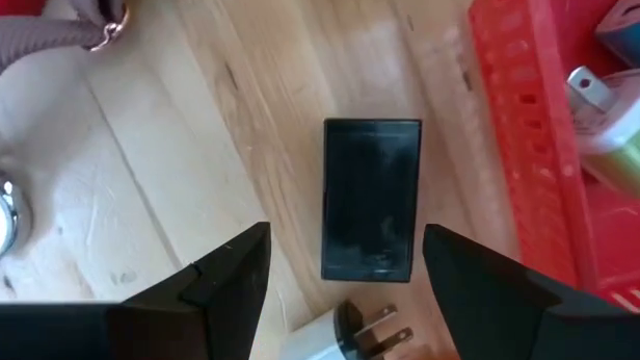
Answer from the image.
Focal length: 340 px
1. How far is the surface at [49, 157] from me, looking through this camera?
13.8 centimeters
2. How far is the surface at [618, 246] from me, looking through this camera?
13.7 centimeters
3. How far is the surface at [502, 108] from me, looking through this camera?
11.4 centimeters
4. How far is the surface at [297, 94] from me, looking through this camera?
13.1 centimeters
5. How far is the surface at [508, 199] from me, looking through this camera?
13.7 centimeters
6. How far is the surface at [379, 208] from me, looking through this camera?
12.3 centimeters
